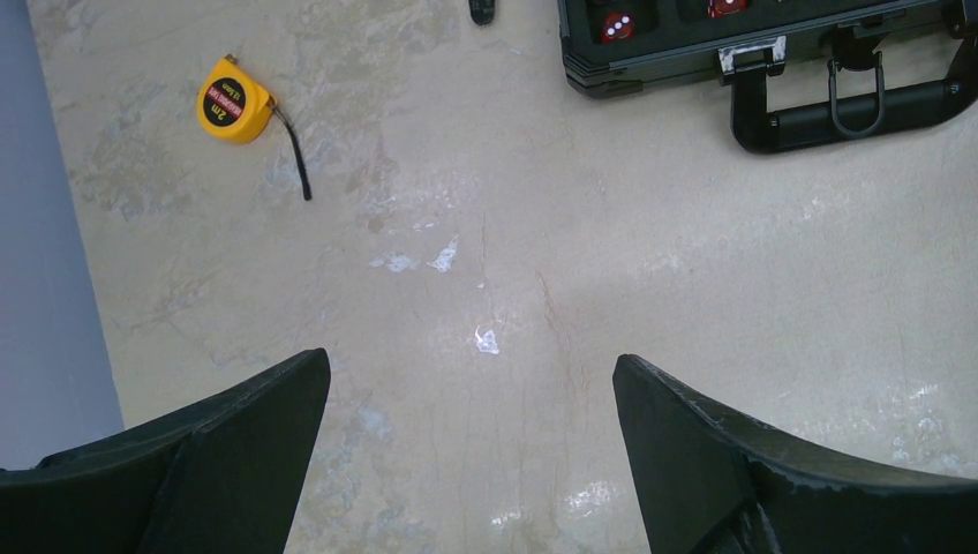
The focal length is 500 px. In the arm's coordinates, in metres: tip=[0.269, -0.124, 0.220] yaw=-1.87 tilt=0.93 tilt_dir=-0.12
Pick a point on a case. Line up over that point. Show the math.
Case: pixel (684, 45)
Going straight down, the gripper lands at: (553, 335)
Gap right in the image ≈ 0.084 m
Gap up in the image ≈ 0.171 m
Image right, in the arm's axes = (cos(yaw), sin(yaw)) = (cos(-1.87), sin(-1.87)) = (-0.295, -0.956)
Image up, in the arm's axes = (-sin(yaw), cos(yaw)) = (0.956, -0.295)
Move = gap right * image right + gap up * image up = 0.084 * (-0.295, -0.956) + 0.171 * (0.956, -0.295) = (0.139, -0.131) m
Target = tip + move = (0.269, -0.124) + (0.139, -0.131) = (0.408, -0.255) m
Distance to move = sqrt(0.139^2 + (-0.131)^2) = 0.191 m
Already lined up (within 0.02 m)? 0.191 >= 0.02, so no
